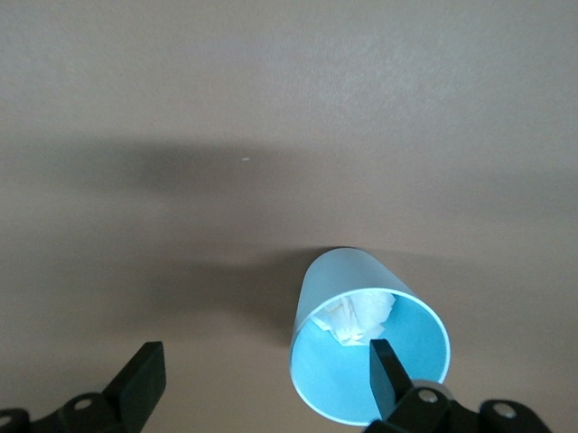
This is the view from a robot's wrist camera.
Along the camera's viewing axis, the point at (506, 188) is 22.4 cm out.
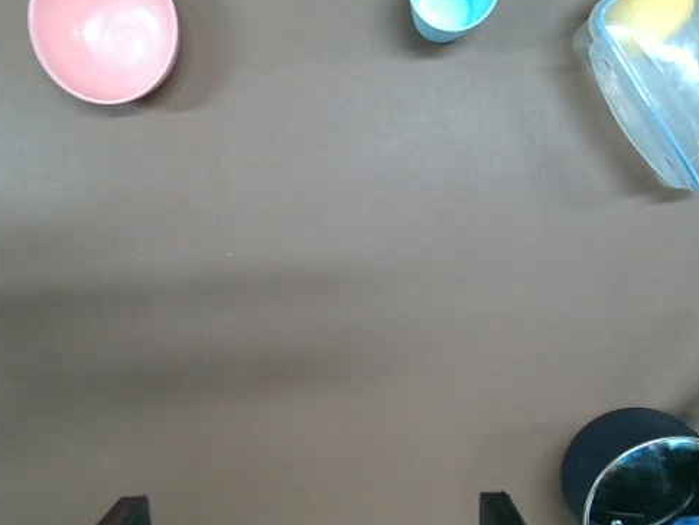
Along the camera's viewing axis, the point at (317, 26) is 55.9 cm out.
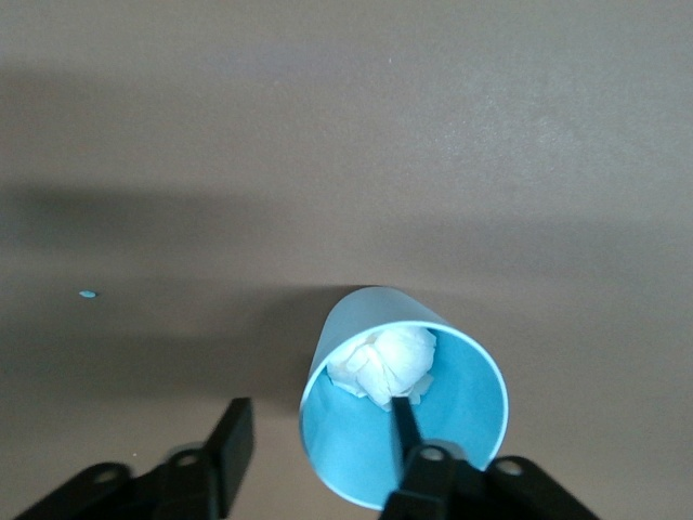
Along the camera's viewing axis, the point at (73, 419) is 23.0 cm out.
